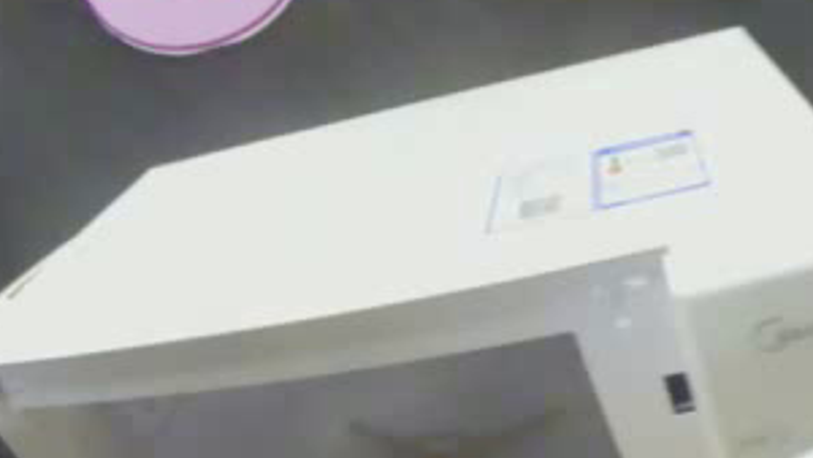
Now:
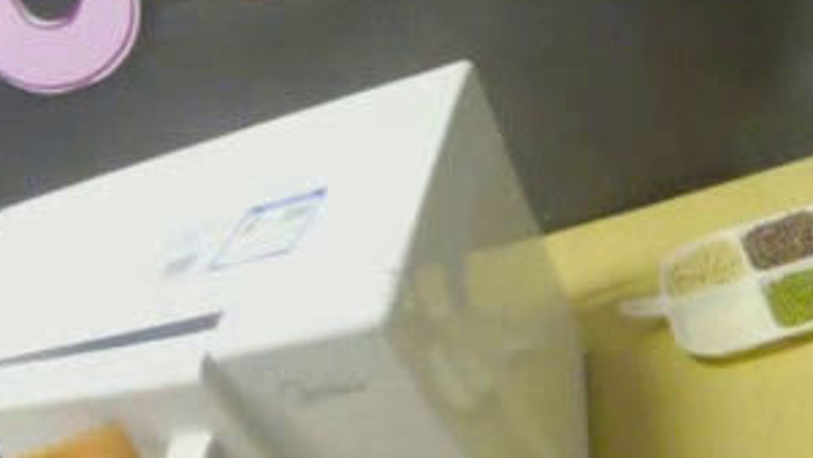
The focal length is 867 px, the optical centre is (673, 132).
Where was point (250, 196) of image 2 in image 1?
[578, 141]
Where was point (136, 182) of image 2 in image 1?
[364, 134]
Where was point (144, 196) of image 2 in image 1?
[394, 145]
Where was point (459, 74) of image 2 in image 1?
[738, 38]
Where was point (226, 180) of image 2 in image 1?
[520, 127]
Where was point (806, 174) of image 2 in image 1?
out of view
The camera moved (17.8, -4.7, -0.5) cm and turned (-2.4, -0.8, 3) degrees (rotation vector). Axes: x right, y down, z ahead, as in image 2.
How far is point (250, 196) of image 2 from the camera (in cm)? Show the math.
In image 1: (578, 141)
Lens distortion: too large to triangulate
Depth by eye ≈ 40.6 cm
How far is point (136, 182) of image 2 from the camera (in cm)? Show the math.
In image 1: (364, 134)
Lens distortion: too large to triangulate
Depth by eye ≈ 48.9 cm
